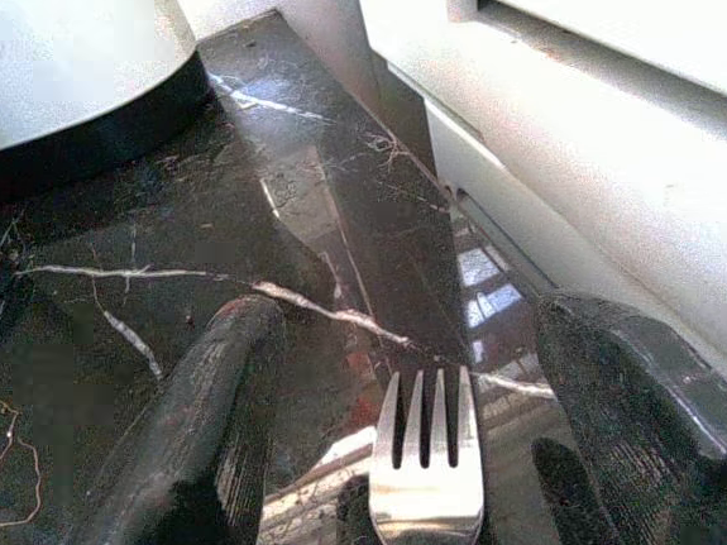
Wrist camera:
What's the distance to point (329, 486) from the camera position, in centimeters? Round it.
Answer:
13 cm.
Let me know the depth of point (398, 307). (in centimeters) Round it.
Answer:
16 cm.
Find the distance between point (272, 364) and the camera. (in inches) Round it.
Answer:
3 in.
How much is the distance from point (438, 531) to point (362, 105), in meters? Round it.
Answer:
0.22 m.
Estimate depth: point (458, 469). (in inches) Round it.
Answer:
4 in.
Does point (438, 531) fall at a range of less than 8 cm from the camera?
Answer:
No.
